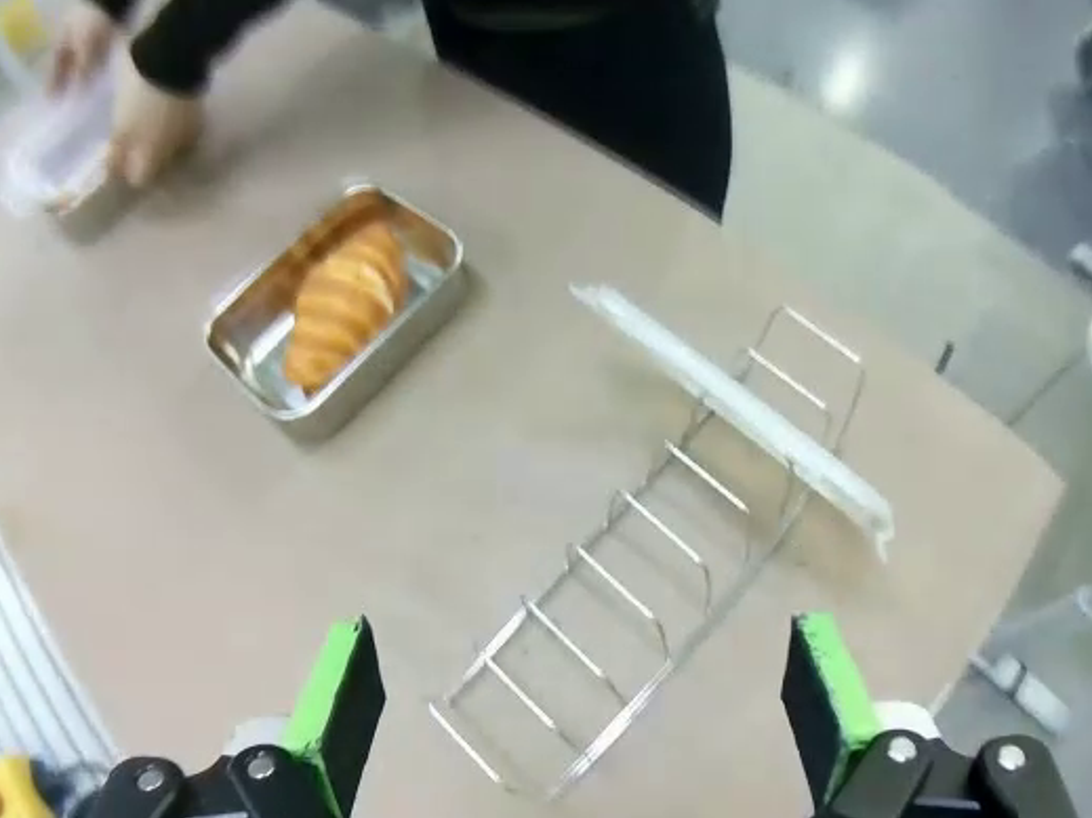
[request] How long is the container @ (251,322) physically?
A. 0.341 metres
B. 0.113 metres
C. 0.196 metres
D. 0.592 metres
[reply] C
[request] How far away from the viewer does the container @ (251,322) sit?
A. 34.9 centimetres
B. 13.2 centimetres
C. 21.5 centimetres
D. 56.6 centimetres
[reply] D
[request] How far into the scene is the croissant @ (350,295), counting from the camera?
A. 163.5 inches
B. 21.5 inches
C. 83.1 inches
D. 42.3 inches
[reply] B
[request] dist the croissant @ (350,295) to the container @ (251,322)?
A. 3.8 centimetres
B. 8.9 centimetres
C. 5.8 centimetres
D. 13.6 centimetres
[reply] B
